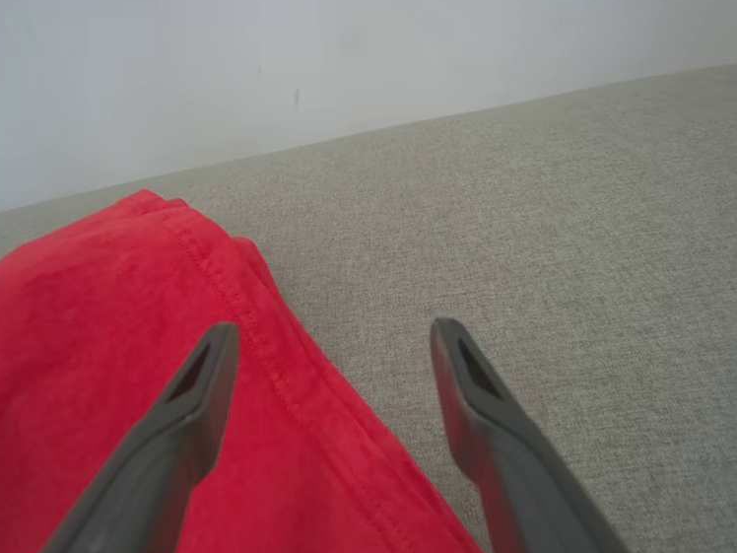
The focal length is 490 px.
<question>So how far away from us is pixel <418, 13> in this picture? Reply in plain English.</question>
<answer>Measured from the camera, pixel <418, 13> is 47.5 cm away.</answer>
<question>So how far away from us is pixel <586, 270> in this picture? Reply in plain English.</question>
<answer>Measured from the camera, pixel <586, 270> is 20.7 cm away.</answer>
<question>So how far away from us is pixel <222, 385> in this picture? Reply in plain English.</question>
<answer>Measured from the camera, pixel <222, 385> is 9.1 cm away.</answer>
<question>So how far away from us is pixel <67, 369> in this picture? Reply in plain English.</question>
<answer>Measured from the camera, pixel <67, 369> is 15.9 cm away.</answer>
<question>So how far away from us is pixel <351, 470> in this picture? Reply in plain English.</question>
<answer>Measured from the camera, pixel <351, 470> is 15.7 cm away.</answer>
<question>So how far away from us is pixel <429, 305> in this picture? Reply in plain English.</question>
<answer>Measured from the camera, pixel <429, 305> is 20.7 cm away.</answer>
